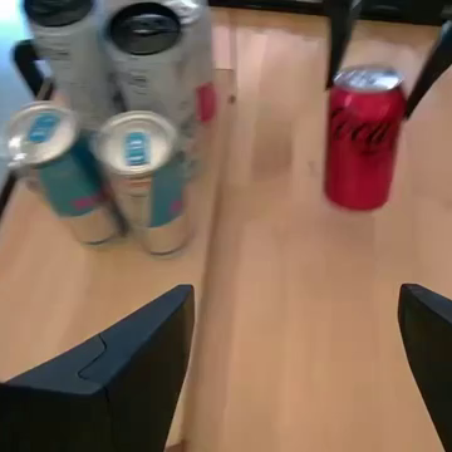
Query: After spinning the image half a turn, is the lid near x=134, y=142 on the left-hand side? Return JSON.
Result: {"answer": "no"}
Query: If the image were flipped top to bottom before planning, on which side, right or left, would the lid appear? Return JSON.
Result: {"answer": "left"}
